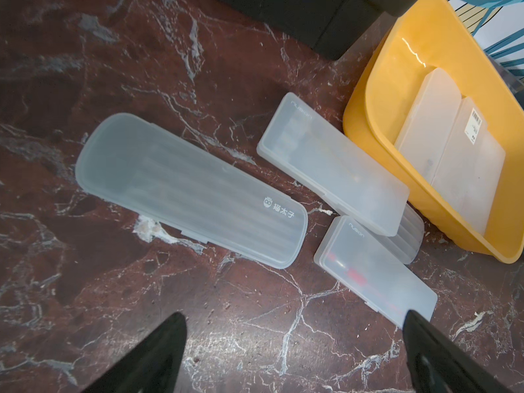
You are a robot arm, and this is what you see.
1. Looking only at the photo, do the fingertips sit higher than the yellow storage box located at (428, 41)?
No.
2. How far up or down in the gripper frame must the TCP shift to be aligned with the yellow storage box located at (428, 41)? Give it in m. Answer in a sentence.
In the gripper's own frame, the vertical correction needed to align with the yellow storage box located at (428, 41) is 0.135 m up.
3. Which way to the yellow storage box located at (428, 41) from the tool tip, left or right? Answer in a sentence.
The yellow storage box located at (428, 41) is positioned to the gripper's right.
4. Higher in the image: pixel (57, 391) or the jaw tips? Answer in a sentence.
In the image, the jaw tips appear higher than pixel (57, 391).
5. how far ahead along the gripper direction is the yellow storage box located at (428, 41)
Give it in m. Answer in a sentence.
Depth-wise, along the approach, the yellow storage box located at (428, 41) lies in front of the fingers by 0.358 m.
